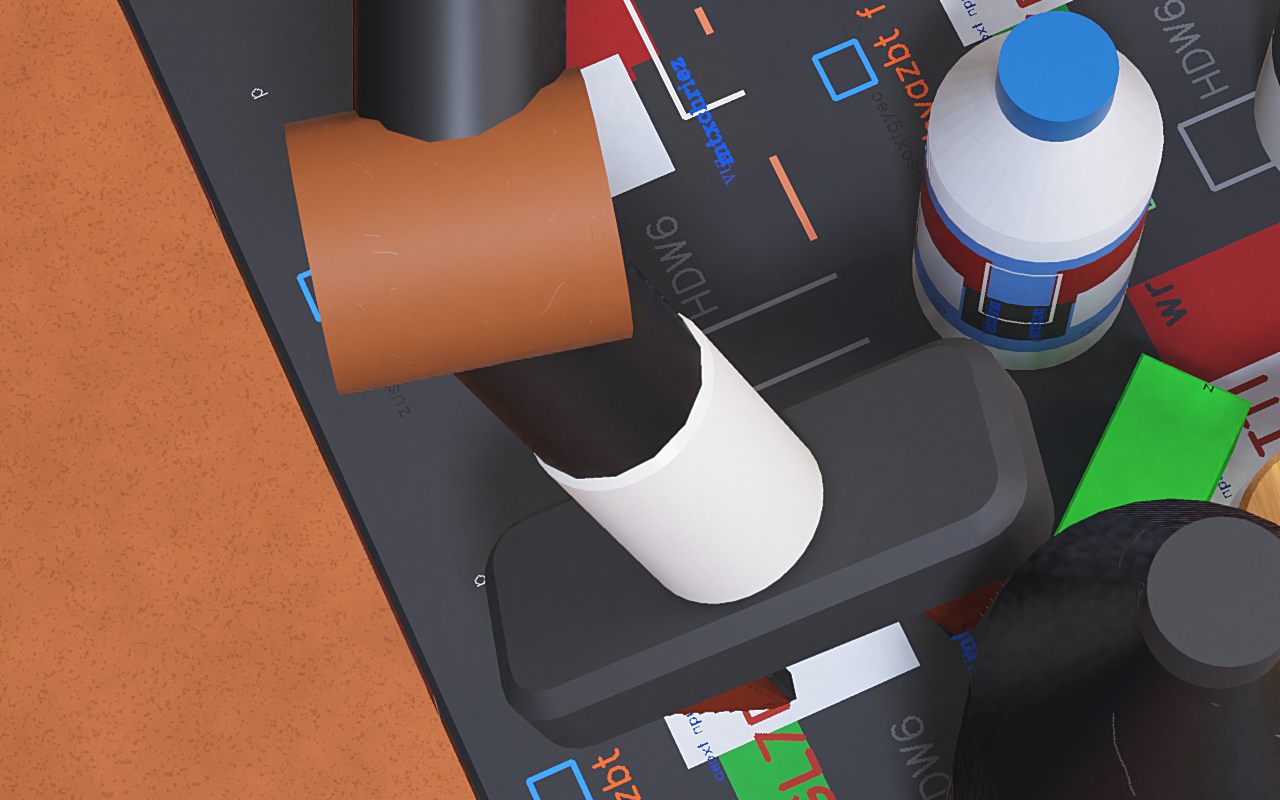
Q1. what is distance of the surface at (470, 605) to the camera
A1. Seen from the camera, the surface at (470, 605) lies at a depth of 1085 mm.

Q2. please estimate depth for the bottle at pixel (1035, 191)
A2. The distance between the lens and the bottle at pixel (1035, 191) is 1004 mm.

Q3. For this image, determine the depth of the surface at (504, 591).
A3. From where the picture was taken, the surface at (504, 591) is about 935 mm away.

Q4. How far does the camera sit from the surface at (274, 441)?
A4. Looking through the camera, the surface at (274, 441) is about 1932 mm away.

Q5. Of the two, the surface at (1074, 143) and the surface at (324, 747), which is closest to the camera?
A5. Of the surface at (1074, 143) and the surface at (324, 747), the shallower in depth is the surface at (1074, 143).

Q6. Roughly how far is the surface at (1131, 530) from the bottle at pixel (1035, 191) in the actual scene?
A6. The surface at (1131, 530) and the bottle at pixel (1035, 191) sit about 199 mm from each other.

